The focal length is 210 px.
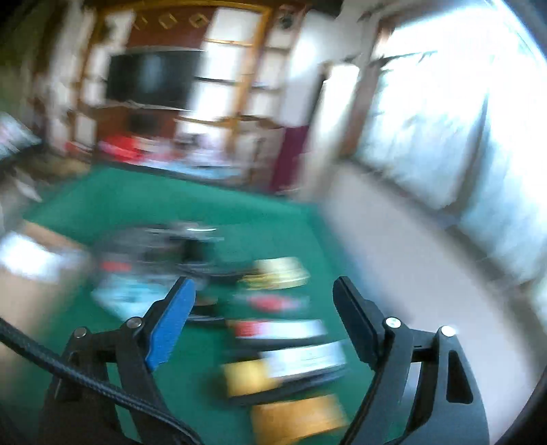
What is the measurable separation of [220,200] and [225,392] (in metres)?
0.48

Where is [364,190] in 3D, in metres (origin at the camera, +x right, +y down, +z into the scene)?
(0.751, -0.265, 1.427)

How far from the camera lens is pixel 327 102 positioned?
1507 millimetres

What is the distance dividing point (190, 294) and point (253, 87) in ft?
6.99

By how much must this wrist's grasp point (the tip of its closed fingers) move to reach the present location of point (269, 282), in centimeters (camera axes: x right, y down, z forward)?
(1.0, 5.8, 21.4)

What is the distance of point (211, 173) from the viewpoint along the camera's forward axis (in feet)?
5.84

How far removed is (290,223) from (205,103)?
187.2cm

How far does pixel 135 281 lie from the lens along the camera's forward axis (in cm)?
27.1

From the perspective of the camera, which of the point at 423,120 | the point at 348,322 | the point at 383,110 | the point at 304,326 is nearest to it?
the point at 348,322

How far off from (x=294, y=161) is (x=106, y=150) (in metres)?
2.06

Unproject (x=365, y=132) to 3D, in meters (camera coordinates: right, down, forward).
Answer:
(0.966, -0.874, 1.677)

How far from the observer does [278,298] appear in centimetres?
32.5

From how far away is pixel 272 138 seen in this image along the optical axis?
1.19 meters

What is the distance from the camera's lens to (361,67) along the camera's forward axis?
1413mm

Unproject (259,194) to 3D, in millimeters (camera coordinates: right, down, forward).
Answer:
(-10, -103, 695)

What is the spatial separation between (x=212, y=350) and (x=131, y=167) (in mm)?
689

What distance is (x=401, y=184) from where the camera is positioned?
1.18 m

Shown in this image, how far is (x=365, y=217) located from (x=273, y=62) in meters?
1.67

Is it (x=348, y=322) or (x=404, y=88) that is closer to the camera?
(x=348, y=322)

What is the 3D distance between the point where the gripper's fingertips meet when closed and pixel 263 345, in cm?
15.0

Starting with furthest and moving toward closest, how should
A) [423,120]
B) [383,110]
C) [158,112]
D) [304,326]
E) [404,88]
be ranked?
[158,112] > [383,110] > [404,88] > [423,120] > [304,326]

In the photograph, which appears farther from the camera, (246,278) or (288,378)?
(246,278)

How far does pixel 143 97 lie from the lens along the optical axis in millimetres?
1608

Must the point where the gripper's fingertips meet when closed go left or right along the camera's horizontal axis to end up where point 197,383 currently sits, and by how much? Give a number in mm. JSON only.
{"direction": "left", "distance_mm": 74}

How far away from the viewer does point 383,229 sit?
3.864 feet

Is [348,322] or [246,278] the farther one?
[246,278]

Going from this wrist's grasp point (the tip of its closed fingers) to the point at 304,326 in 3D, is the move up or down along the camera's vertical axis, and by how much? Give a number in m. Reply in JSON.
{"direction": "down", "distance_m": 0.099}
